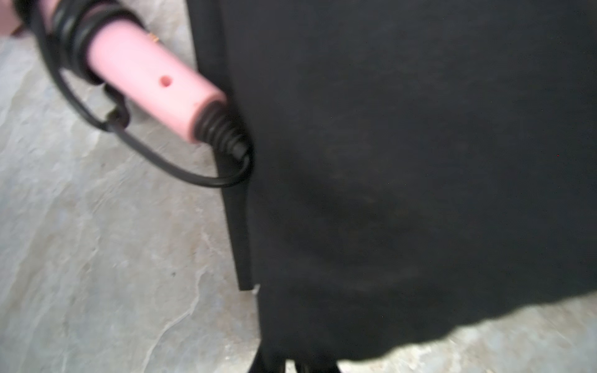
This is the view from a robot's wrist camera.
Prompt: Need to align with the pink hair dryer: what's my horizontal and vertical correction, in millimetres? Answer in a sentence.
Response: The horizontal and vertical correction to target the pink hair dryer is 98 mm to the left and 103 mm up.

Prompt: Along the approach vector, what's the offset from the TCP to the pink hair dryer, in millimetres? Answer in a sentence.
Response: Measured along the approach axis, the fingertips are short of the pink hair dryer by 60 mm.

